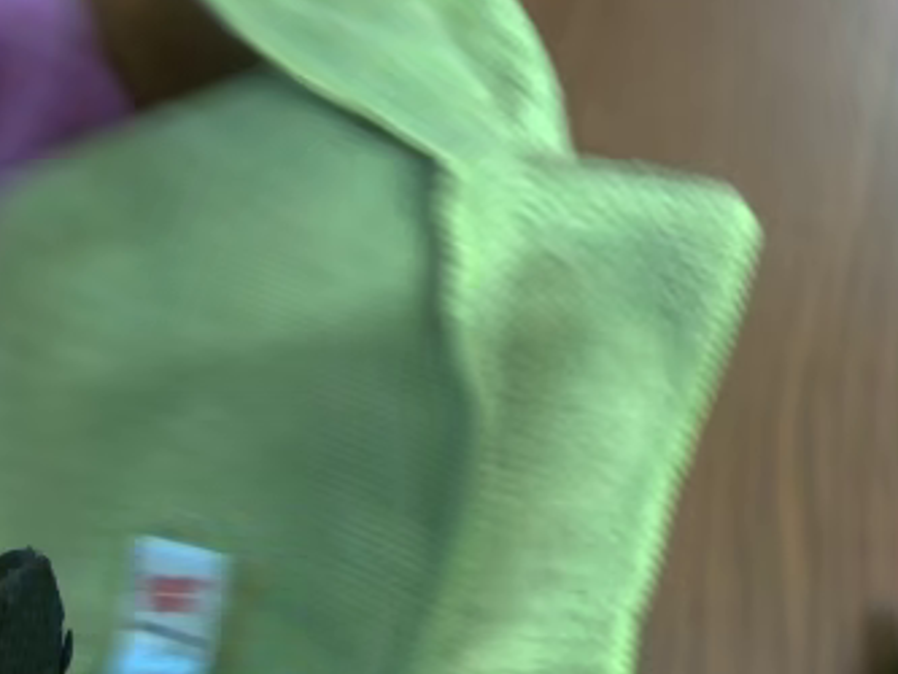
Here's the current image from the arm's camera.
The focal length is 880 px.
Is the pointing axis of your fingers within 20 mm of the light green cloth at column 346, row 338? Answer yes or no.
No
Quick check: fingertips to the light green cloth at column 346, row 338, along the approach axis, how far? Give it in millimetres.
92 mm
